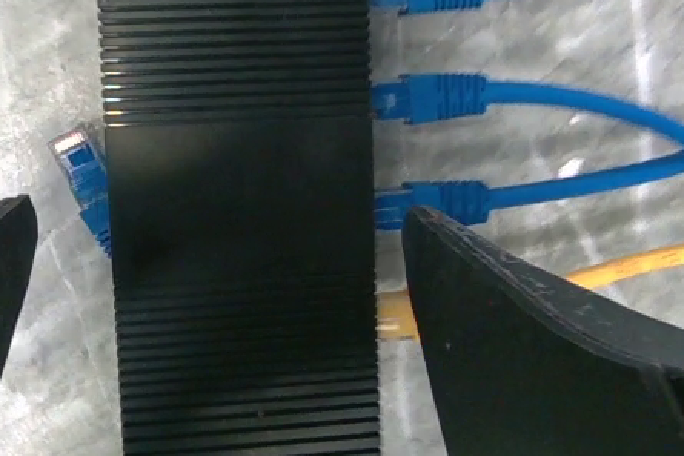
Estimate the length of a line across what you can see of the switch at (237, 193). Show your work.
Actual span ≈ 6.5 cm
Edge pixels: (108, 197), (372, 189)
Span in pixels = √((372 - 108)² + (197 - 189)²) = 264 px
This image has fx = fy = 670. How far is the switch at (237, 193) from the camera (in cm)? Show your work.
Distance = focal length · actual span / span in pixels = 670 · 6.5 / 264 = 16.5 cm
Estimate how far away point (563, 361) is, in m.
0.077
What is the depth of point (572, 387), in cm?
7.5
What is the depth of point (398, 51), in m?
0.198
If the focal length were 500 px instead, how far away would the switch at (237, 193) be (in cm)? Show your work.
Distance = focal length · actual span / span in pixels = 500 · 6.5 / 264 = 12.3 cm
